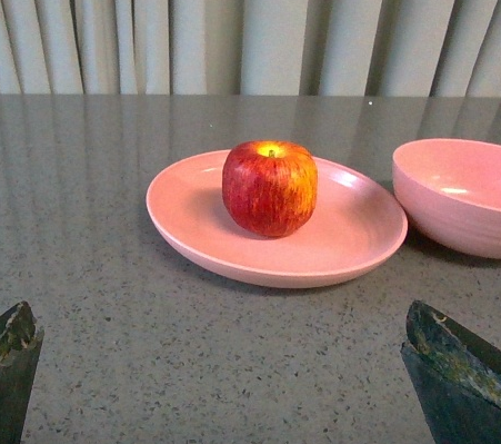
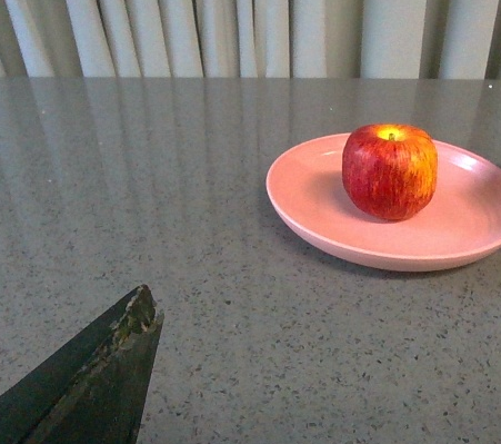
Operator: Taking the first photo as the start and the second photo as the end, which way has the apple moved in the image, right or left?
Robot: right
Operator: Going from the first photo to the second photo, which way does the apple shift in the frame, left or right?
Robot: right
